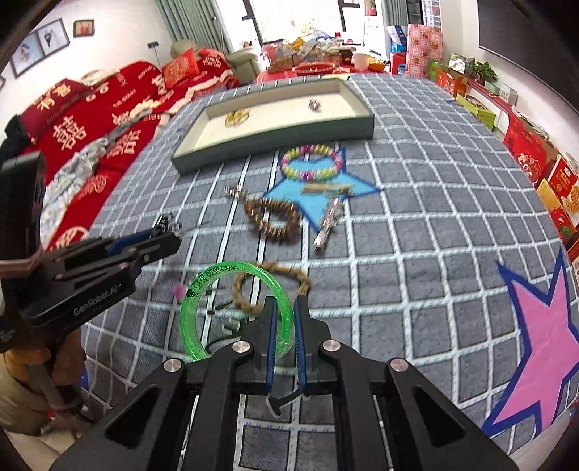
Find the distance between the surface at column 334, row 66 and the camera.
approximately 66.2 centimeters
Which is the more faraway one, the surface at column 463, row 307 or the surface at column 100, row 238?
the surface at column 100, row 238
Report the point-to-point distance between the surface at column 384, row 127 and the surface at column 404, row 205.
approximately 16.0 centimeters
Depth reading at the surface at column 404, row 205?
approximately 19.0 centimeters
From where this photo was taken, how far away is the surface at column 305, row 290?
approximately 16.3 centimeters
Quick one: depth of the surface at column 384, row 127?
approximately 26.8 centimeters
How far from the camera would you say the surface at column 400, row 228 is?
approximately 17.8 centimeters
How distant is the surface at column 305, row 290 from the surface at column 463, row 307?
approximately 13.0 centimeters
